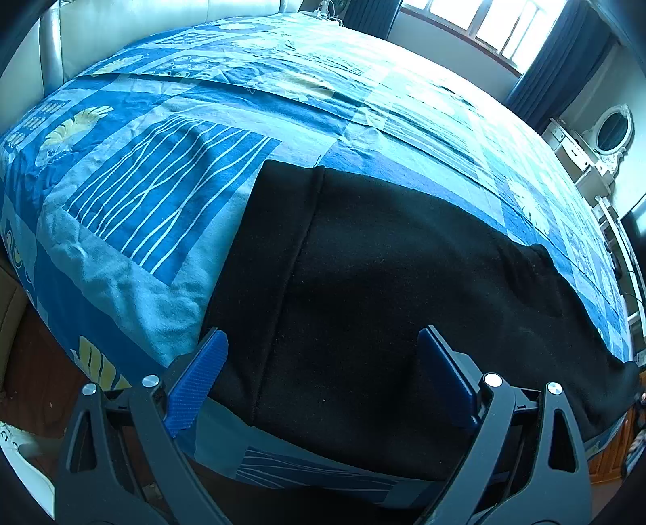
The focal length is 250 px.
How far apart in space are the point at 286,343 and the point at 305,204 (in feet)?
0.275

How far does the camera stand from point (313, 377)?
110mm

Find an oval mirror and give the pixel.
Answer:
[613, 133]

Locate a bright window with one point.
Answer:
[484,24]

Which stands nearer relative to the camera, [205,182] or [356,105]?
[205,182]

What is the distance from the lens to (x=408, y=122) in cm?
31.2

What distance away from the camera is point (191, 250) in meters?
0.139

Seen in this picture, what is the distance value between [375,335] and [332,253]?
0.050 meters

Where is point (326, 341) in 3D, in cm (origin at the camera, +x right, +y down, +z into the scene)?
(0.2, 4.0, 12.1)

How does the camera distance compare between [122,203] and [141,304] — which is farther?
[122,203]

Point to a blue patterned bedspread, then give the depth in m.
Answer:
(161,194), 0.154 m

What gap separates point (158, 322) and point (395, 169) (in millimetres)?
239

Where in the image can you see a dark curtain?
(561, 68)

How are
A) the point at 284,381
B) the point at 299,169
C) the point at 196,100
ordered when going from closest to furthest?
the point at 284,381, the point at 299,169, the point at 196,100

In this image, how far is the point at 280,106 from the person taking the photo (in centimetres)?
25.6

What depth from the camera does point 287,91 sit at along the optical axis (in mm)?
280

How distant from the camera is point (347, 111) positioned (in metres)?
0.280

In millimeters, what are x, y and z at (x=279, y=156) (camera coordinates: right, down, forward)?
(-37, -91, 199)

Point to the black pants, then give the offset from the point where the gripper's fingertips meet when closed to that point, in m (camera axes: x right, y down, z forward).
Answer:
(396, 282), offset (0.042, -0.023, 0.007)

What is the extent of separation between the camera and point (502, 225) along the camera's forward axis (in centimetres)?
24.4

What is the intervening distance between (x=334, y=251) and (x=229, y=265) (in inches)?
2.35

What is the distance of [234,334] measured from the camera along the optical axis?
0.114 meters

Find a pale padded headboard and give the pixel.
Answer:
(101,36)
